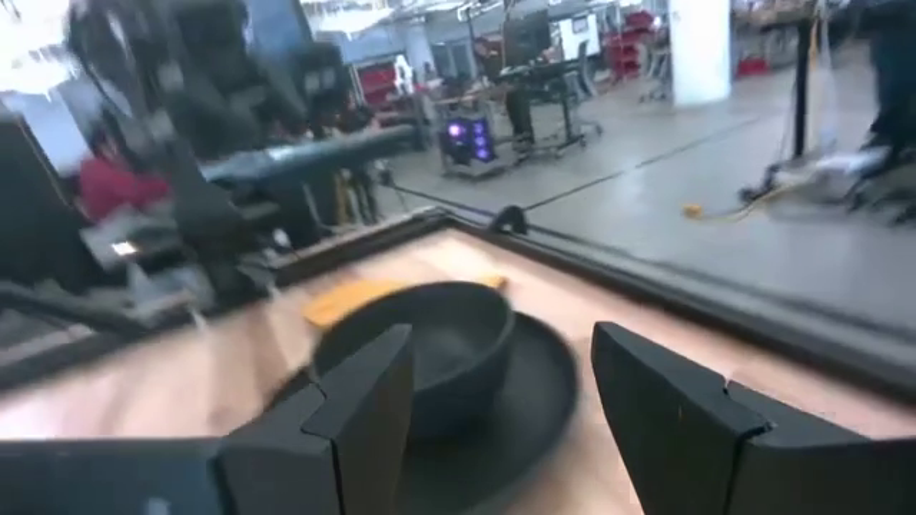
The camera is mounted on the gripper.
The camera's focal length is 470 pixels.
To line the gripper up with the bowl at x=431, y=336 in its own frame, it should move 4 cm to the left and 15 cm down.
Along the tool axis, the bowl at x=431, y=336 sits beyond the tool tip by 26 cm.
